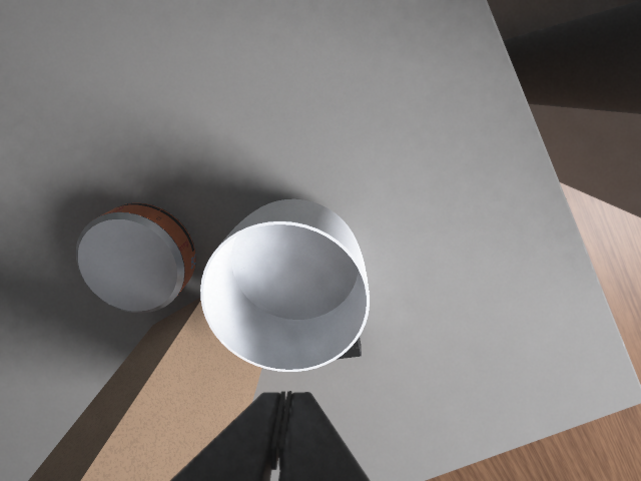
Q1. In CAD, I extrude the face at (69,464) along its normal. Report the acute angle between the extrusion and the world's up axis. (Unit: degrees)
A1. Roughly 90°

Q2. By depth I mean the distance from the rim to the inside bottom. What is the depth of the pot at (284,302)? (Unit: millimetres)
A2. Roughly 63 mm

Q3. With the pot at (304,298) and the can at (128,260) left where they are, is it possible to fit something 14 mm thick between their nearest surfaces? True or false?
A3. True

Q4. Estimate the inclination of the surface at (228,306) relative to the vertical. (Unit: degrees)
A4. Roughly 2°

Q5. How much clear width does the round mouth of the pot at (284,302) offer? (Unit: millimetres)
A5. Roughly 111 mm

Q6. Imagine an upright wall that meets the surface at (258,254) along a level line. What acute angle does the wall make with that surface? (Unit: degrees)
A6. Roughly 90°

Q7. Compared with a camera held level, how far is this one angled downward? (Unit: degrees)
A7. Roughly 69°

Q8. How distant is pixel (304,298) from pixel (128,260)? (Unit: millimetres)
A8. Roughly 142 mm

